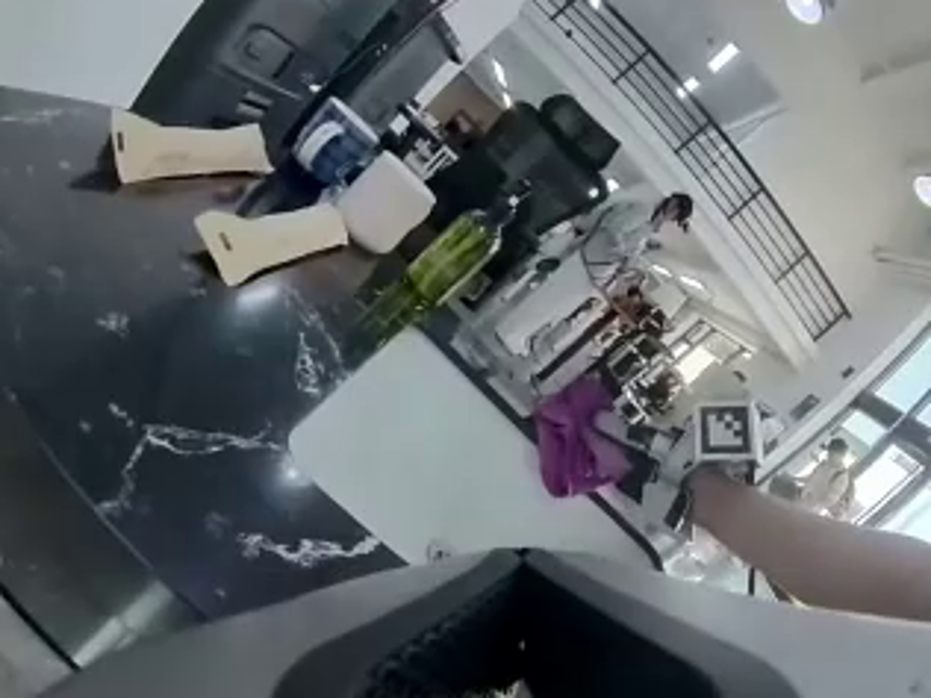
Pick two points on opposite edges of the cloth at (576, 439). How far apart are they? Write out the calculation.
Actual size ~ 13.7 cm
Edge pixels: (563, 386), (591, 494)
Apparent size = sqrt((591 - 563)**2 + (494 - 386)**2) = 112 px
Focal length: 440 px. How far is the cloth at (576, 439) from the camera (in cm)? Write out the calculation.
Distance = focal length * actual size / apparent size = 440 * 13.7 / 112 = 53.8 cm
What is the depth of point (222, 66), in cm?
84.4
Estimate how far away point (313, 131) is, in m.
0.43
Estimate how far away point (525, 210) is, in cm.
160.6
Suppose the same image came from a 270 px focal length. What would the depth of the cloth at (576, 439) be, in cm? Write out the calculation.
Distance = focal length * actual size / apparent size = 270 * 13.7 / 112 = 33.0 cm
